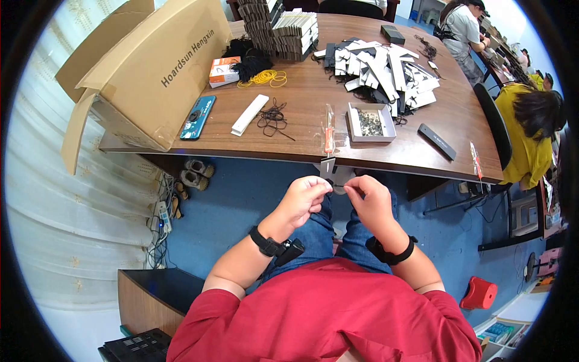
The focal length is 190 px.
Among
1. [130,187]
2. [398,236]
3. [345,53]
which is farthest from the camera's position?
[130,187]

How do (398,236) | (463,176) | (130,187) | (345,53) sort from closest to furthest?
(398,236) → (463,176) → (345,53) → (130,187)

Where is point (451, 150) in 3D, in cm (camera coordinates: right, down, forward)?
(43.7, -6.6, 35.6)

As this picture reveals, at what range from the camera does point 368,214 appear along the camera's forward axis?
0.300m

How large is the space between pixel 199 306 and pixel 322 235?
39.2 cm

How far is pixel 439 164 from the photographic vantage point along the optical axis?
1.173 feet

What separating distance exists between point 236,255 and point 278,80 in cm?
47.7

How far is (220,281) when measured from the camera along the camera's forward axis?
301mm

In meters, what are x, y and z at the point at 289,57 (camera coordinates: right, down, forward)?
(0.002, -0.396, 0.534)

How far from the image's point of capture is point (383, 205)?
0.956 ft

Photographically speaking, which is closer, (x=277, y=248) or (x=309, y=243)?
(x=277, y=248)

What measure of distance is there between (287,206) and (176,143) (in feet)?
1.308

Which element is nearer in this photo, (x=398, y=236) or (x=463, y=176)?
(x=398, y=236)

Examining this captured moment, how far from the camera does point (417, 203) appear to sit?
103.9 cm

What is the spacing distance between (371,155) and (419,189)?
3.069ft

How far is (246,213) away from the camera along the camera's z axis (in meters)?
1.162

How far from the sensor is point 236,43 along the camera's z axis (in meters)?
0.549

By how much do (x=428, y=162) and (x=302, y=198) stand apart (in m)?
0.328

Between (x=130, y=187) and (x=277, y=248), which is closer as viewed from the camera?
(x=277, y=248)

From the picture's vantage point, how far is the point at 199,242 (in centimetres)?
111.7

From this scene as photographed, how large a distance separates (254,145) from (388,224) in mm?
333

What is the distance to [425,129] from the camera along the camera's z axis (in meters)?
0.387

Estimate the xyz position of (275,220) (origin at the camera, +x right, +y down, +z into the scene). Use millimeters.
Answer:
(-25, 80, 324)
